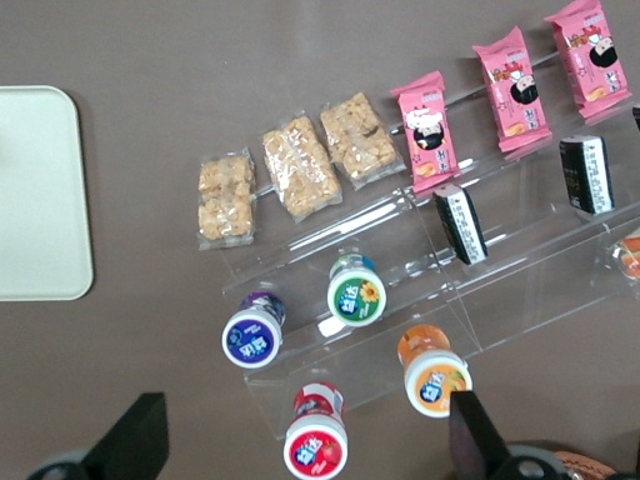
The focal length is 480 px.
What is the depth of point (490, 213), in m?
0.606
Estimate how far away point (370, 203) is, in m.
0.600
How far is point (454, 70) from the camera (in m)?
0.580
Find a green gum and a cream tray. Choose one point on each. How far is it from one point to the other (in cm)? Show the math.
Green gum: at (355, 288), depth ~ 45.0 cm
Cream tray: at (14, 191), depth ~ 59.5 cm
Gap in the image plane ~ 43.4 cm
Depth gap = 59.5 - 45.0 = 14.5 cm
Distance = sqrt(gap in the image plane**2 + depth gap**2) = sqrt(43.4**2 + 14.5**2) = 45.8 cm
